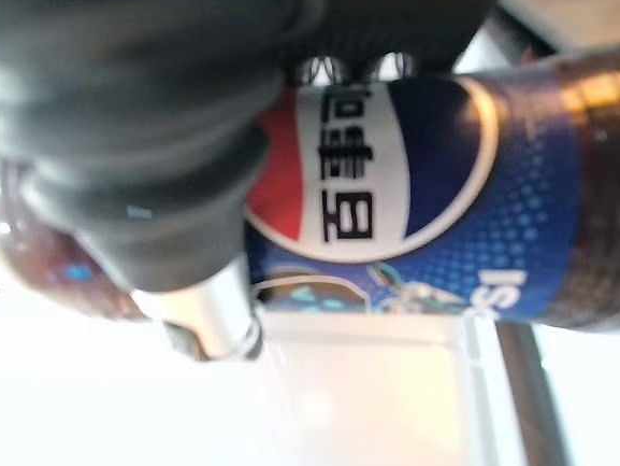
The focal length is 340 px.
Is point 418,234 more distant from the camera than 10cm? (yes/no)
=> no
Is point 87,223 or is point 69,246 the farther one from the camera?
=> Point 69,246, it's more distant.
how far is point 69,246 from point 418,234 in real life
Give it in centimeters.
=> It's about 7.9cm.
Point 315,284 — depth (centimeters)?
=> It's about 7.6cm away.
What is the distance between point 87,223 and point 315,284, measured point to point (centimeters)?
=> 4.5cm
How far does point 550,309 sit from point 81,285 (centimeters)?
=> ~11.2cm
